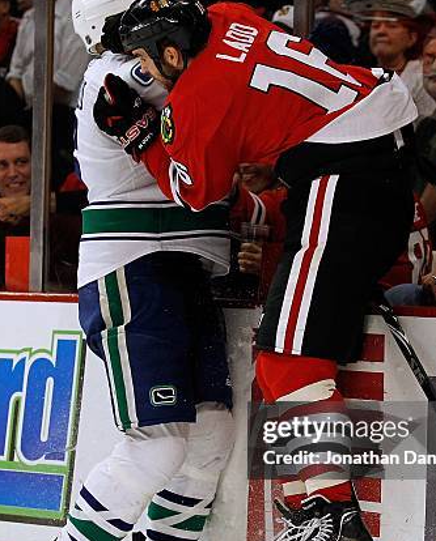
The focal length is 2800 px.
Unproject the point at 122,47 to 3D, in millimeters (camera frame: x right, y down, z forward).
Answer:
(-201, -469, 5893)

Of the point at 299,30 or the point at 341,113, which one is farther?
the point at 299,30

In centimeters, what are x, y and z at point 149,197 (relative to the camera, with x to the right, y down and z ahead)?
(-15, -15, 597)

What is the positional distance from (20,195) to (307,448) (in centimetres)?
204

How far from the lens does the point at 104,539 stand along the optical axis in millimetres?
5817

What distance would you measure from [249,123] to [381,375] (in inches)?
24.1

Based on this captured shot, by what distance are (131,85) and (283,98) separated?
62cm

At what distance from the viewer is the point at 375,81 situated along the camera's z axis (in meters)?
5.45

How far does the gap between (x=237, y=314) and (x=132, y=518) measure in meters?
0.57

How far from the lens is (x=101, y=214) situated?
19.8 ft

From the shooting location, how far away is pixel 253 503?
5986 mm

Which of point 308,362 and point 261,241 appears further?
point 261,241

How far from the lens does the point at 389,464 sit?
548 centimetres

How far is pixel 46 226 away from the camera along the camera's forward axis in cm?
705

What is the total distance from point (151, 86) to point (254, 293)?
0.65 metres

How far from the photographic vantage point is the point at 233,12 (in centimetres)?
548

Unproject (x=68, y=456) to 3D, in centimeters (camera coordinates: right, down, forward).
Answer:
(-36, 44, 666)

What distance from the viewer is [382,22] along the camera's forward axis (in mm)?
7383

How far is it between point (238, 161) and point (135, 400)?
2.15 ft

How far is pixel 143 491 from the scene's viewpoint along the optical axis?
5.79 meters
